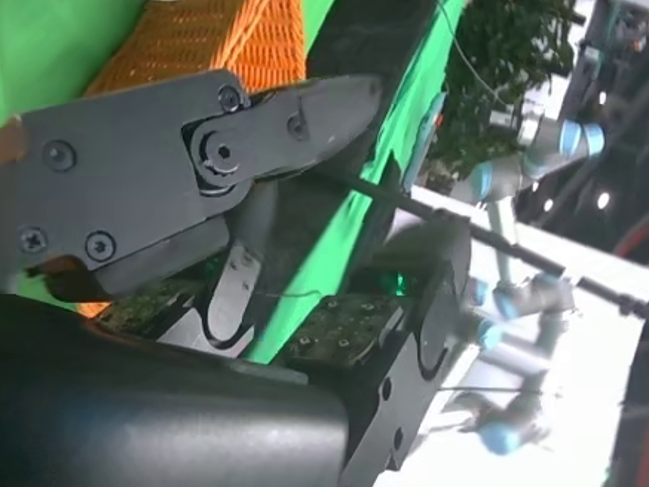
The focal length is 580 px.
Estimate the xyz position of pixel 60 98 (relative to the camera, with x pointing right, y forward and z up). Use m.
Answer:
(-0.161, 0.364, 0.088)

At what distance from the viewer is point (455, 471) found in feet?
6.039

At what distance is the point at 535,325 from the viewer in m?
1.735

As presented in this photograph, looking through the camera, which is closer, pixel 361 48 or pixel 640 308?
pixel 640 308

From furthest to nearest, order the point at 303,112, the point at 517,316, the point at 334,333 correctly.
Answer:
the point at 517,316
the point at 334,333
the point at 303,112

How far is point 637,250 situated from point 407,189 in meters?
4.289

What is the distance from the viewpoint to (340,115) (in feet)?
0.402

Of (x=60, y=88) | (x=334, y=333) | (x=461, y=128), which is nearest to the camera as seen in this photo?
(x=334, y=333)

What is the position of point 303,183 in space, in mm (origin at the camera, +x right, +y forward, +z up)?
(-34, 1006, 102)

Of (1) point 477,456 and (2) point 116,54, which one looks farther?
(1) point 477,456

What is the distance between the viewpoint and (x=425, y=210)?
988 mm

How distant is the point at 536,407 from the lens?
1626 mm

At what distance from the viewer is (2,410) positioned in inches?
2.47

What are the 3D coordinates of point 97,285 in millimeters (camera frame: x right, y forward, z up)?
(-37, 95, -7)

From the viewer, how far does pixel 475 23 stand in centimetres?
405.2

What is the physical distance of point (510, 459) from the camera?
1.830 meters

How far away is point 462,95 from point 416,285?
4178 millimetres

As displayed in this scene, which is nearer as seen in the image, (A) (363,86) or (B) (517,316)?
(A) (363,86)

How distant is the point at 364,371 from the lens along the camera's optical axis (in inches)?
4.98

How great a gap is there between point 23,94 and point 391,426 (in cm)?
30.0

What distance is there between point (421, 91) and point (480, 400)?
92.0 centimetres

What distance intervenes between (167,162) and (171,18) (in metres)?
0.340

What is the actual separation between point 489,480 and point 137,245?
1975 millimetres
